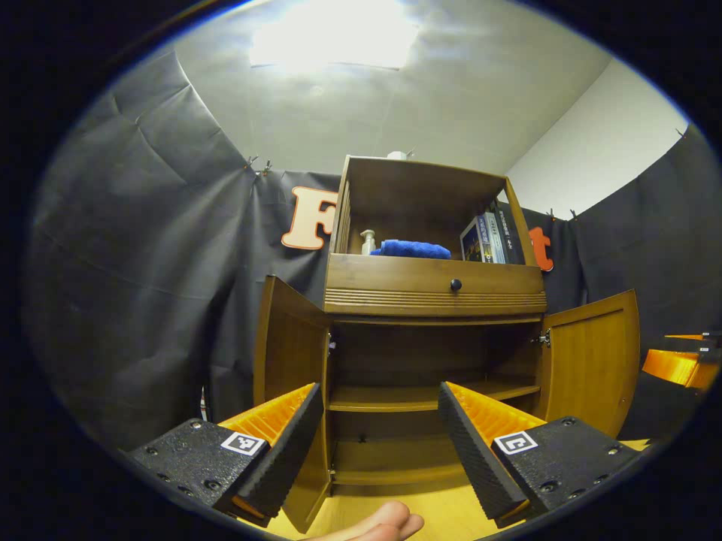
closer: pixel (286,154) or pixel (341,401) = pixel (341,401)
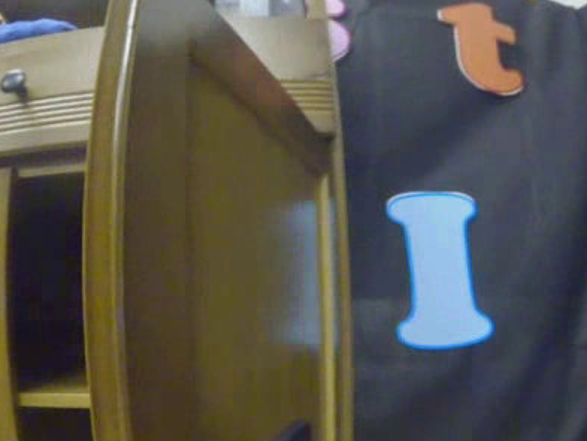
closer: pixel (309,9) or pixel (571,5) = pixel (309,9)
